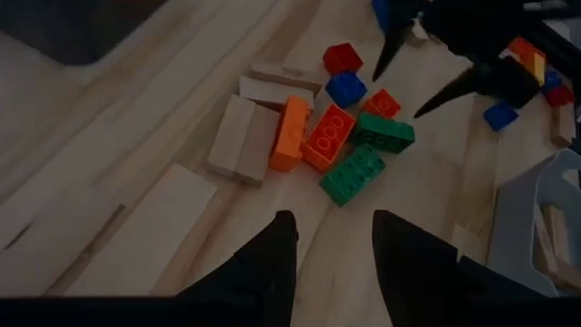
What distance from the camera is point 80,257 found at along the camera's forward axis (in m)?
0.239

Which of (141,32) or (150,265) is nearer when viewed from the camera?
(150,265)

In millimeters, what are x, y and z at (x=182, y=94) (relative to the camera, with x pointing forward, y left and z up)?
(323, 99, 64)

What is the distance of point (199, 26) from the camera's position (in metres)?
0.365

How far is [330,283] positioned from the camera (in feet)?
0.949

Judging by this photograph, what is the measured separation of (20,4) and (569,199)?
1.863 ft

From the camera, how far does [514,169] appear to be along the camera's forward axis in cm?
44.0

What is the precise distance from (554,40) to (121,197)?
757 millimetres

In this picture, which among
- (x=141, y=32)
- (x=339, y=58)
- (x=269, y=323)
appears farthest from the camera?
(x=339, y=58)

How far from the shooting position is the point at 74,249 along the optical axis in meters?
0.241

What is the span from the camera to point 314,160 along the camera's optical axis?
32.1 centimetres

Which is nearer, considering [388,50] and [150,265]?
[150,265]

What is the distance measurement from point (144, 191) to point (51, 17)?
0.139 meters

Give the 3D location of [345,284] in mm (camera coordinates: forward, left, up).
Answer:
(293, -48, -105)

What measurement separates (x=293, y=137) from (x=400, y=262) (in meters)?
0.230

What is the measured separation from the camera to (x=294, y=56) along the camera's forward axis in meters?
0.392

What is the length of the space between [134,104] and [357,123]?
20.8 centimetres

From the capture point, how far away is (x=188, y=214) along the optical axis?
0.905 feet

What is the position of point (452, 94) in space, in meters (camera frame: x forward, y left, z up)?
(0.337, -0.164, 0.070)

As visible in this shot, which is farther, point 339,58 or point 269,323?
point 339,58

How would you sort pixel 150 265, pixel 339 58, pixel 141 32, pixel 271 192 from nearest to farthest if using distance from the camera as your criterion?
1. pixel 150 265
2. pixel 271 192
3. pixel 141 32
4. pixel 339 58

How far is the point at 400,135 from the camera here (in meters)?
0.348
